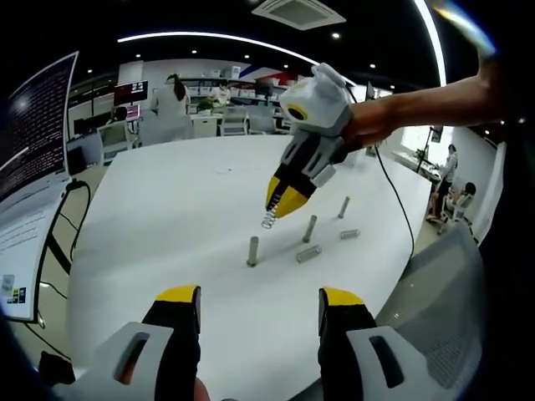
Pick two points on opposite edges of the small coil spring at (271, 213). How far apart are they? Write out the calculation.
Real span ≈ 5.0 cm
Opposite edges: (265, 228), (279, 195)
Span in pixels = √((279 − 265)² + (228 − 195)²) = 36 px
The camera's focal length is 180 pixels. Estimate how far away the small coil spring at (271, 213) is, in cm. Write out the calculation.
Depth = focal length × real span ÷ span in pixels = 180 × 5.0 ÷ 36 = 25.0 cm
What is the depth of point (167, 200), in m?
0.409
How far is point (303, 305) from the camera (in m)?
0.226
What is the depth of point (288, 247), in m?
0.325
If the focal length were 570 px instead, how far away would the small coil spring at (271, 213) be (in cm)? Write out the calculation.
Depth = focal length × real span ÷ span in pixels = 570 × 5.0 ÷ 36 = 79.2 cm
